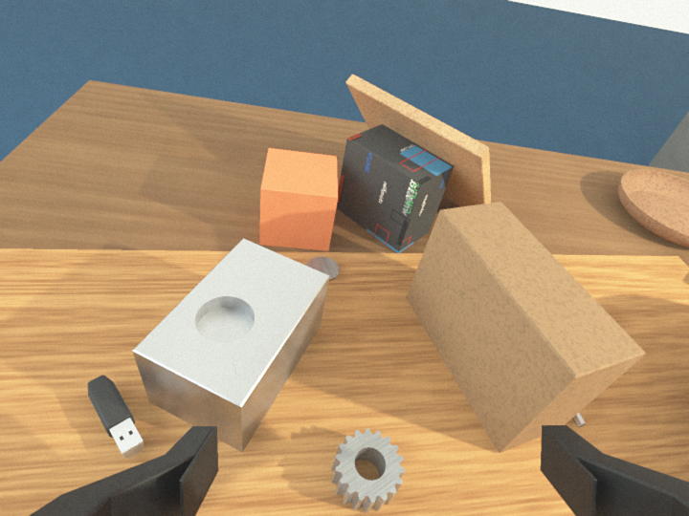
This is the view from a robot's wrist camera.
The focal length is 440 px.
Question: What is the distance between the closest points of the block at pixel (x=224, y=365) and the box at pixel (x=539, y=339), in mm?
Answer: 55 mm

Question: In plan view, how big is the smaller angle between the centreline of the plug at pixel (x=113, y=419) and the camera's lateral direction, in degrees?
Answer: 49°

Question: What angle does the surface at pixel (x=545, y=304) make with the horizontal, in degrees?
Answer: 0°

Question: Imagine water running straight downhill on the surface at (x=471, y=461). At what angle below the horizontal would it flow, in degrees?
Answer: 0°

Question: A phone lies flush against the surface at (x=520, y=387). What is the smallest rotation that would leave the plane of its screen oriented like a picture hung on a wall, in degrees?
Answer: 0°

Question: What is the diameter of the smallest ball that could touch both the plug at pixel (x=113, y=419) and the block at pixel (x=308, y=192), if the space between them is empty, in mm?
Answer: 112 mm

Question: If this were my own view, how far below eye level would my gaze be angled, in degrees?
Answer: 44°

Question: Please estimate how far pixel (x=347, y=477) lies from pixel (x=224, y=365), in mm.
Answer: 64 mm

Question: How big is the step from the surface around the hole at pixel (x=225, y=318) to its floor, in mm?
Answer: 7 mm

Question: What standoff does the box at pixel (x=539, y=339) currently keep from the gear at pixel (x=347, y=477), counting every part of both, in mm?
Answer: 48 mm

